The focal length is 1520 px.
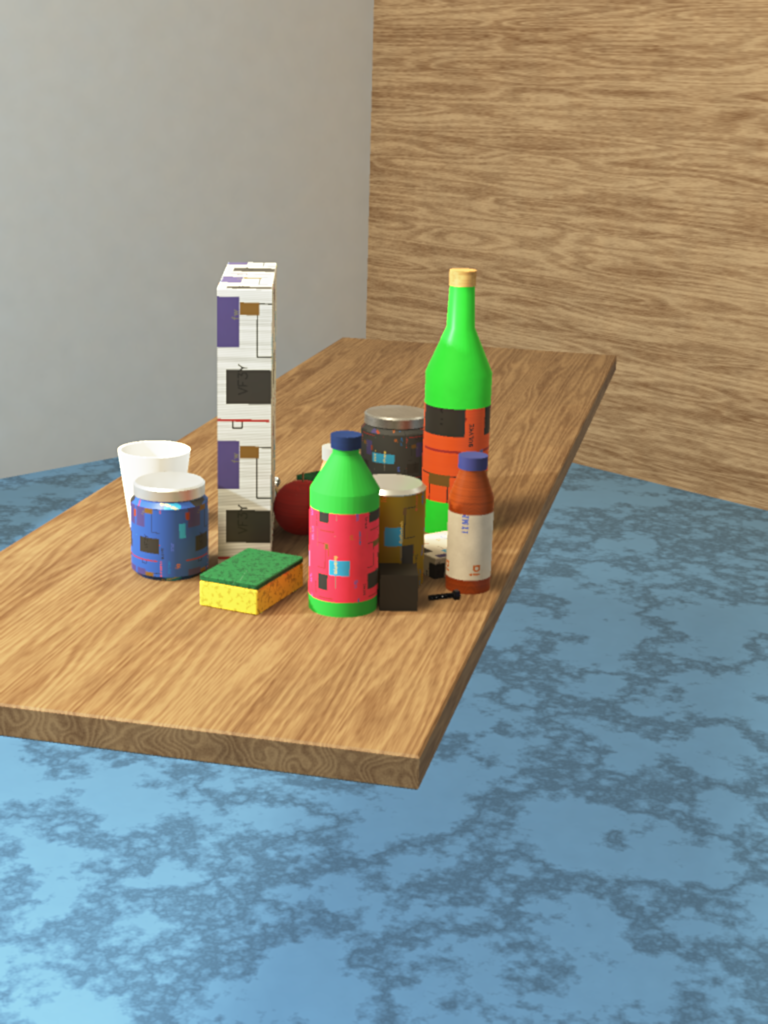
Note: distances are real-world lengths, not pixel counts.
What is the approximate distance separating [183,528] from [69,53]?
386.4 centimetres

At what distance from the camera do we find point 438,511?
174.3cm

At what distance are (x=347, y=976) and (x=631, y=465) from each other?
3.29 m

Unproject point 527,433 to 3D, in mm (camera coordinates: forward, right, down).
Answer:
(2262, 214, -117)

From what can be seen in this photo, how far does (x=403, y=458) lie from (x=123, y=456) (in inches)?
13.60

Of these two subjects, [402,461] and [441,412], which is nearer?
[441,412]

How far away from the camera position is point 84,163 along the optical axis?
5.13 metres

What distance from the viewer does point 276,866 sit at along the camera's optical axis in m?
2.71

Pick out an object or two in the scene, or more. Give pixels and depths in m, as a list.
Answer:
- jar [169,526]: 1.549 m
- cube [398,587]: 1.495 m

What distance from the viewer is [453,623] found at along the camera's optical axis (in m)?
1.47

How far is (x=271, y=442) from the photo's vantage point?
5.287 feet

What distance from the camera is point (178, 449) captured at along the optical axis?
1.76 meters

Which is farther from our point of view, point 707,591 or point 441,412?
point 707,591

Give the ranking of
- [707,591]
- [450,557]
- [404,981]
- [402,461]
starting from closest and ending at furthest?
[450,557], [402,461], [404,981], [707,591]

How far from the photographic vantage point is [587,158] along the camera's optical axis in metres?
5.31

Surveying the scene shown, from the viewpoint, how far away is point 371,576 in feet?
4.87

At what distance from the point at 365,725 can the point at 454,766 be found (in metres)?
1.92

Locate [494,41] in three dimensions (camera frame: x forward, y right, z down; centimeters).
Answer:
(551.0, 40.1, -170.6)
